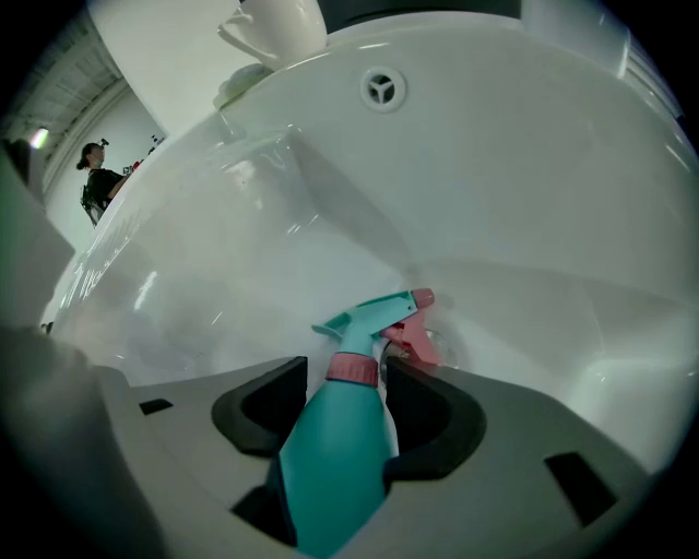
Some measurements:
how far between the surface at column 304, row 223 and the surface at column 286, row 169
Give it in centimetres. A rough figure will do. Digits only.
5
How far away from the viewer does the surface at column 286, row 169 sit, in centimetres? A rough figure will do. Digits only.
13
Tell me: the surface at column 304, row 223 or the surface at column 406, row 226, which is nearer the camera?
surface at column 406, row 226
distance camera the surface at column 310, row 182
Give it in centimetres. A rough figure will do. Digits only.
14
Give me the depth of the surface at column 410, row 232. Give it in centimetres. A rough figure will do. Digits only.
12
